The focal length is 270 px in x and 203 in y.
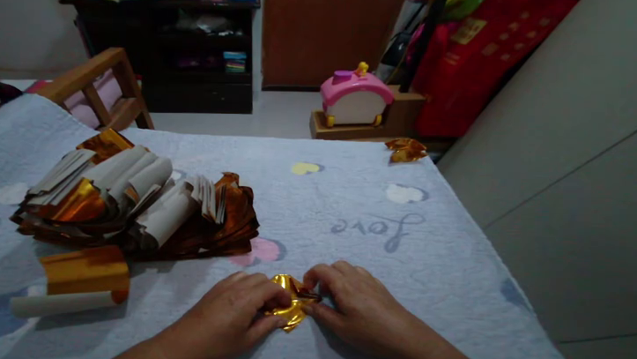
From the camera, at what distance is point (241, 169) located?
48.8cm

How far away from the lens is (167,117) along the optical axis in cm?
165.9

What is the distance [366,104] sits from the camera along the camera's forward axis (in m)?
1.063

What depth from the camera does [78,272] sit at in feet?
0.835

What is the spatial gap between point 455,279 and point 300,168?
32.1cm

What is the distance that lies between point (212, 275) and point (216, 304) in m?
0.086

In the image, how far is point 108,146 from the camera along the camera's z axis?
13.94 inches

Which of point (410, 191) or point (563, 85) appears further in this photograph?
point (563, 85)

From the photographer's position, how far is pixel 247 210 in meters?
0.331

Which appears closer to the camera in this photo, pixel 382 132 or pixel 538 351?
pixel 538 351

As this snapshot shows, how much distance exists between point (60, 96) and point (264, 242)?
1.983ft

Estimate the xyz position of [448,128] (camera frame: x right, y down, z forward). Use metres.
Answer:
(0.426, -0.218, 1.085)

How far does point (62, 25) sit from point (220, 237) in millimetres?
2753

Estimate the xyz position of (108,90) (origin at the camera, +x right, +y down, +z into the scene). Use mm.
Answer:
(-639, -364, 785)

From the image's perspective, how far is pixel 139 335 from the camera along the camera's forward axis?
218 millimetres

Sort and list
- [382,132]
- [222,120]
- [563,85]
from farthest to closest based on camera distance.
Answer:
[222,120] → [382,132] → [563,85]

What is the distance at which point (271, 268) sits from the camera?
0.318m

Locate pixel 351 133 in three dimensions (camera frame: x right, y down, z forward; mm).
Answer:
(116, -228, 1165)

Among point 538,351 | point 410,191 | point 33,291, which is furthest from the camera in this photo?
point 410,191

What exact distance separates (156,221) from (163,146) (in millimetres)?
330

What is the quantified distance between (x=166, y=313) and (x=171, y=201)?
0.161 metres

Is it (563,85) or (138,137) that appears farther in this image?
(563,85)

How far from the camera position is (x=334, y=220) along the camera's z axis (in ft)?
1.352
